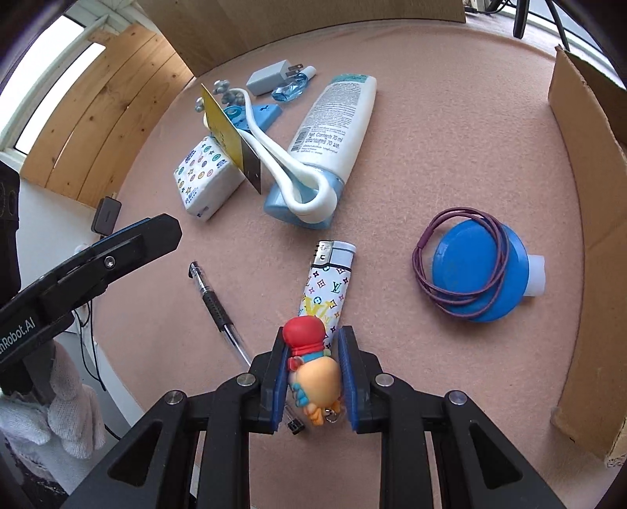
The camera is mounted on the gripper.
Input: Please tell me the depth of the point at [514, 216] as seen from the camera.
Output: 10 cm
Input: Along the viewing direction, how far away is the point at [131, 222]?
Output: 28 cm
Input: The point at [369, 272] is how far from the camera?
Output: 13 cm
